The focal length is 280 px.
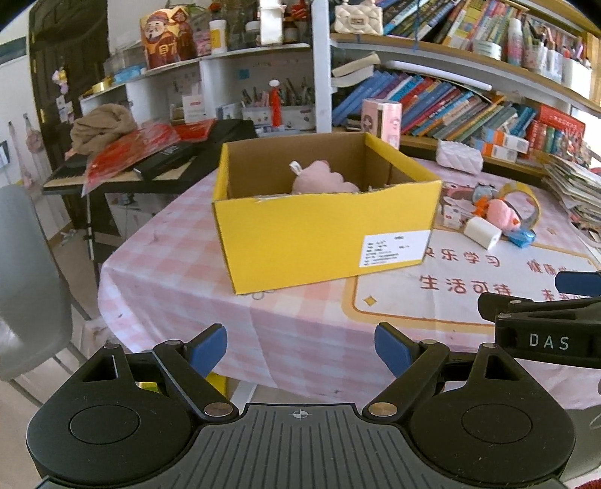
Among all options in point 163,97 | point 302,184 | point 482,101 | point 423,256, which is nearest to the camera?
point 423,256

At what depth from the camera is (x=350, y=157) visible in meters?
0.445

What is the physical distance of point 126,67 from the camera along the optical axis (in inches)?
30.24

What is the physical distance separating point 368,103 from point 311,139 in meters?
0.175

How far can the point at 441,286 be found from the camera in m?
0.308

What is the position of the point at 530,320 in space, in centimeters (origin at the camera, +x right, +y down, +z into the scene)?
(10.1, 2.7, 9.1)

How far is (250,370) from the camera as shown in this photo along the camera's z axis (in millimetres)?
384

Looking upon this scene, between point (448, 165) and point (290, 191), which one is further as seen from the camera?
point (448, 165)

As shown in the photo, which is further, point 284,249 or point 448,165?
point 448,165

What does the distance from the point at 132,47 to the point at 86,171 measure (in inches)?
22.85

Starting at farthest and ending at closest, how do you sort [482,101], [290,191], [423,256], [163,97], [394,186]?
[163,97], [482,101], [290,191], [423,256], [394,186]

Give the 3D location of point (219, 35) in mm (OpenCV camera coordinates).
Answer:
(-260, -707, 647)

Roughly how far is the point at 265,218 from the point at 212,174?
418 mm

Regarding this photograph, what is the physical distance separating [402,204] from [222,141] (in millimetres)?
581

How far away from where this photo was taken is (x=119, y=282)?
0.366 meters

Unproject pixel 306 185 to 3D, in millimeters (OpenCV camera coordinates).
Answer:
(6, -106, 391)

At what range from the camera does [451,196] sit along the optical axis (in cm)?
49.9

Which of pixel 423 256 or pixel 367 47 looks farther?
pixel 367 47

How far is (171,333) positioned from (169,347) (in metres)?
0.361

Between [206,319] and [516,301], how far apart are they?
326 mm

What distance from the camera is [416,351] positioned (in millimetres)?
100

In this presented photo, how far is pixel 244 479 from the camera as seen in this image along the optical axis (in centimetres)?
3.9

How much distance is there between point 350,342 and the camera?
0.279m
